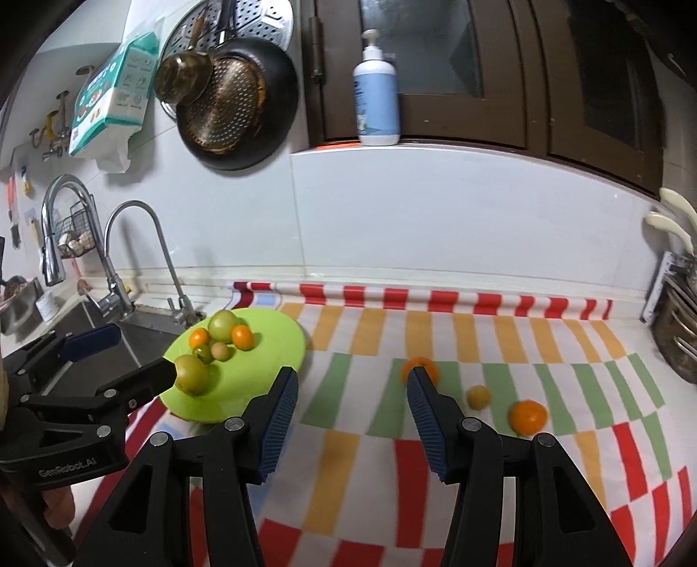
Prompt: What's the camera's distance to the spot at pixel <293, 487>? (in millimeters)
Response: Approximately 197 mm.

Prompt: Under 400 mm from the camera, the checked counter near <392, 436>? (Y/N)
Response: Y.

Prompt: Need depth of the spot at pixel <127, 259> from the camera. (in millimeters)
Response: Approximately 543 mm.

